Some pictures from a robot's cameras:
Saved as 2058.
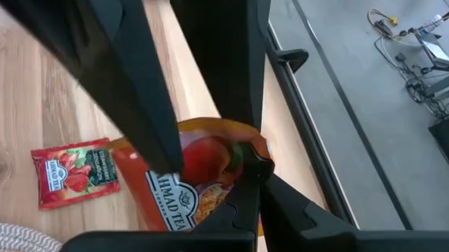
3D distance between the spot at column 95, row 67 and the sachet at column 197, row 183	2.2 inches
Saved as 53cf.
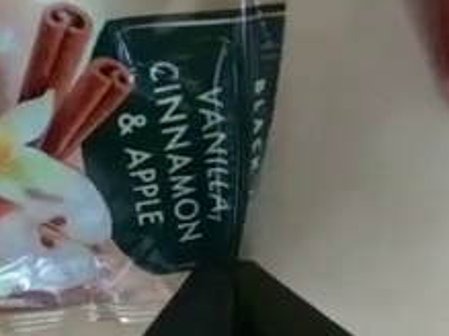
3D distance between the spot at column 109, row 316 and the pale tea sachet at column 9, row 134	1.5 inches
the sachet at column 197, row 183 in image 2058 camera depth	4.0 inches
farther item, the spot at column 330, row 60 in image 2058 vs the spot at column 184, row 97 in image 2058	the spot at column 330, row 60 in image 2058
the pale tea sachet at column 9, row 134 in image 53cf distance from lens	3.5 inches
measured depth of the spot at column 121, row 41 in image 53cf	3.3 inches
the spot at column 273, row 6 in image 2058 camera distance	85.0 inches
